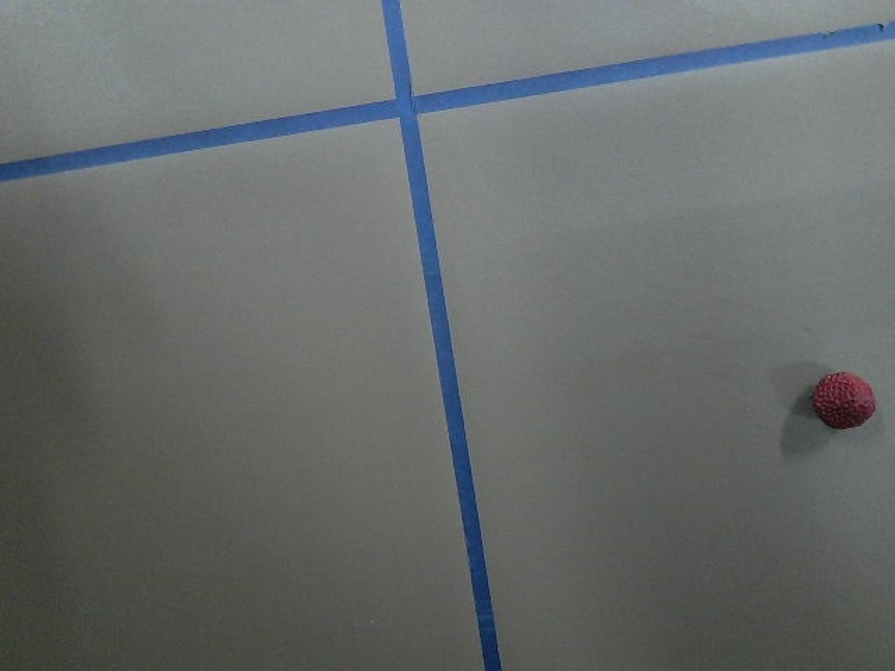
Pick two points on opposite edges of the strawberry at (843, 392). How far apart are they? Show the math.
Physical span ≈ 3.1 cm
Edge pixels: (843, 372), (843, 429)
Span in the image = 429 - 372 = 57 px
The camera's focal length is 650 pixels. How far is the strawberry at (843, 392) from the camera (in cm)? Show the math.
Distance = focal length · physical span / span in the image = 650 · 3.1 / 57 = 35.4 cm
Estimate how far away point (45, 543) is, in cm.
38.4
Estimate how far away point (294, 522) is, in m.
0.382
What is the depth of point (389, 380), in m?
0.375
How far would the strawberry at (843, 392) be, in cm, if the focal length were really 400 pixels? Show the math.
Distance = focal length · physical span / span in the image = 400 · 3.1 / 57 = 21.8 cm
